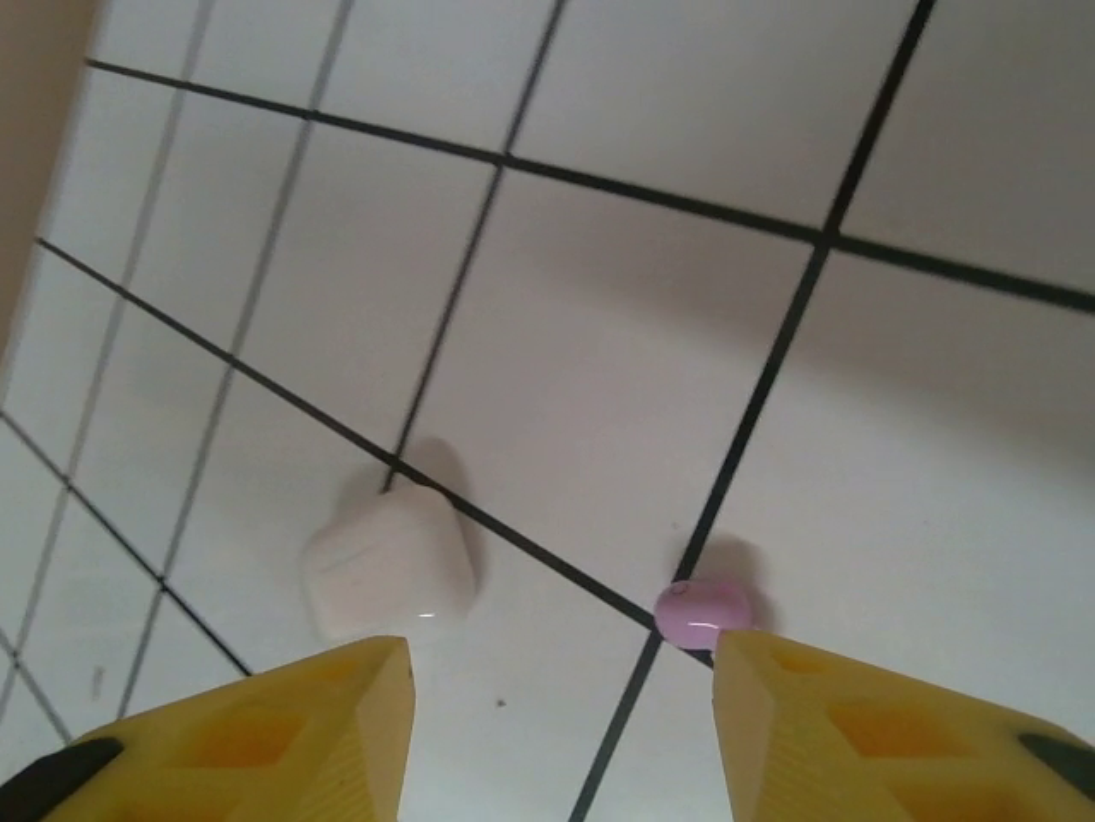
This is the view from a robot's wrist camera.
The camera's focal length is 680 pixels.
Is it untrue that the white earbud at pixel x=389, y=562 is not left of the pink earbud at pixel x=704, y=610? Yes.
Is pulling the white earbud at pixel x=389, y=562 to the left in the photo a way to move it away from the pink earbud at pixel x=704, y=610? Yes.
